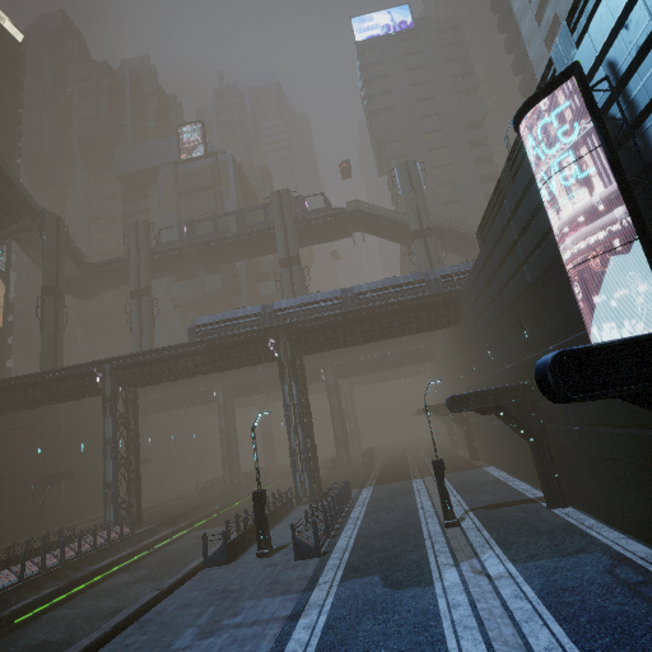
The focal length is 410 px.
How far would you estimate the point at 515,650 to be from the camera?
7496 mm

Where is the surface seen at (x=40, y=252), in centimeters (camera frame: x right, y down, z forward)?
(-3107, -812, 4614)

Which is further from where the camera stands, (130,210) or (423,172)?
(130,210)

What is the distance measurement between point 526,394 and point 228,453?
131 ft

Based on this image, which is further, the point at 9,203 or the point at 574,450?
the point at 9,203

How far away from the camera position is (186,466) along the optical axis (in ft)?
213

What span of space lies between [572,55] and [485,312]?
1381 centimetres

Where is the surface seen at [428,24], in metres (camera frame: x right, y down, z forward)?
(16.67, -48.63, 63.27)

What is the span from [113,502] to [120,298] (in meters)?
52.0

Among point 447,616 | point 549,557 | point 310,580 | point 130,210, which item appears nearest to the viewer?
point 447,616

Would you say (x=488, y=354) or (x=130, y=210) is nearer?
(x=488, y=354)

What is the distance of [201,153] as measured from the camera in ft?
223

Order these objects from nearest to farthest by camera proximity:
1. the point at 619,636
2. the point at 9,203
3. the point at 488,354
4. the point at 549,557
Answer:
the point at 619,636 → the point at 549,557 → the point at 488,354 → the point at 9,203

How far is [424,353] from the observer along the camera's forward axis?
1858 inches

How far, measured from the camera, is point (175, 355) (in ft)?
100

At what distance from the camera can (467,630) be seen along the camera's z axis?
27.9 feet

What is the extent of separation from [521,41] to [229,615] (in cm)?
5212

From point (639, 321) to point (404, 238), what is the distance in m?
38.3

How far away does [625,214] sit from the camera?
8.84 metres

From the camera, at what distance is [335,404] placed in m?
50.7

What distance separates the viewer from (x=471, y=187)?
56108 mm

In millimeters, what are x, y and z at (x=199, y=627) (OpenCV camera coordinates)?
(-3356, 8066, 11434)

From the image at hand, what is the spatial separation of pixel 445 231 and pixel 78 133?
77.5 metres
